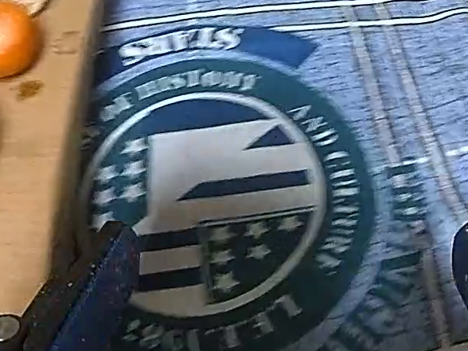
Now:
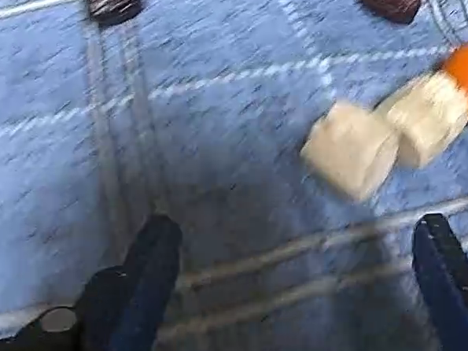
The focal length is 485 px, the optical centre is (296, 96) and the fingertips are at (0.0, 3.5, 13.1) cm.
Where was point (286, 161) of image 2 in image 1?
out of view
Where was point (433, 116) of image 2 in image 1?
out of view
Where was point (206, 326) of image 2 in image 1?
[392, 23]
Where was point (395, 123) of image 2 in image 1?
out of view
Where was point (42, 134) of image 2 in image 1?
out of view
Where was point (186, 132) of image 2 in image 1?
out of view
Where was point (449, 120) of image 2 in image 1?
out of view
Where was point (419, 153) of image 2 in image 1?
out of view
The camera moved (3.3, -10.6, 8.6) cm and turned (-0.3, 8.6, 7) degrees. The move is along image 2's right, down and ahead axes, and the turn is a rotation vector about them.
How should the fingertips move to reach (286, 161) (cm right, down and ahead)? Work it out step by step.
Same point in image 1: out of view, so can't triangulate
Depth ~ 16.8 cm
Right of the camera = (x - centre x) * depth / focal length = (286 - 296) * 16.8 / 485 = -0.3 cm
Down from the camera = (y - centre y) * depth / focal length = (161 - 96) * 16.8 / 485 = 2.3 cm
Offset = (right, down, depth) - fingertips = (-0.3, 2.3, 16.8) - (0.0, 3.5, 13.1) = (-0.3, -1.2, 3.7) cm
Is that point where the fingertips would close? no
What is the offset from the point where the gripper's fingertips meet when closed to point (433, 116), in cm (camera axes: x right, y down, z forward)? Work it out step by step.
Same point in image 1: out of view, so can't triangulate
Depth ~ 16.0 cm
Right of the camera ~ 4.7 cm
Down from the camera ~ 0.7 cm
Offset = (right, down, depth) - fingertips = (4.7, 0.7, 16.0) - (0.0, 3.5, 13.1) = (4.7, -2.8, 2.9) cm
Is that point where the fingertips would close? no
